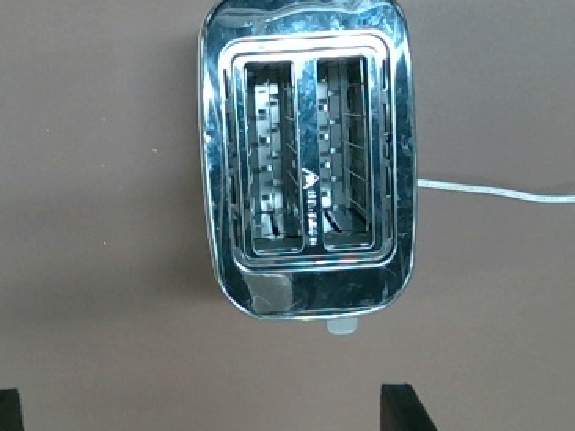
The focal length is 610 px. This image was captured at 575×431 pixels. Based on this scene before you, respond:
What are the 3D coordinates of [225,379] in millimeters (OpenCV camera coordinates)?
(-68, 176, 662)

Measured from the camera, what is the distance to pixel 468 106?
0.622 metres

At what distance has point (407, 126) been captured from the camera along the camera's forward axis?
0.443m

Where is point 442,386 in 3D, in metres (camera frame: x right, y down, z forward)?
(0.165, 0.182, 0.679)

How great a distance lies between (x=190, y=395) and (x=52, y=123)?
323 millimetres

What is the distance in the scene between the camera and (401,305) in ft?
2.161

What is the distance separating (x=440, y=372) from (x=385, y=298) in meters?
0.256

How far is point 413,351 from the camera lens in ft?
2.196

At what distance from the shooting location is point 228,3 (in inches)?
16.39

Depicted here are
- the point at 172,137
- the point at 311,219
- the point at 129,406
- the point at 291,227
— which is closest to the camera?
the point at 311,219

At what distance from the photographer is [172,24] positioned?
587mm

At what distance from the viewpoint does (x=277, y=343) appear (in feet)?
2.160

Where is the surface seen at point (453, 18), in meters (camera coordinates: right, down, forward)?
(0.164, -0.196, 0.604)

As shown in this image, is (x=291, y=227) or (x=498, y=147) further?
(x=498, y=147)

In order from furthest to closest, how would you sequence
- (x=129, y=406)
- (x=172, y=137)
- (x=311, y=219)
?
1. (x=129, y=406)
2. (x=172, y=137)
3. (x=311, y=219)

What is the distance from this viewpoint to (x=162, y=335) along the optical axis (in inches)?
25.50

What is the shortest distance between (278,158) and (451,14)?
9.30 inches

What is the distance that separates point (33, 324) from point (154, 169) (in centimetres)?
21.3

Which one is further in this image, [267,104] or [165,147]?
[165,147]

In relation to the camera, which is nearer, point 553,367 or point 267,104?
point 267,104

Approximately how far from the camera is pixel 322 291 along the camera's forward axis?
1.500 feet

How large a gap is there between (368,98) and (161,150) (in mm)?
252

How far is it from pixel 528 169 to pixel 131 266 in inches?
16.62
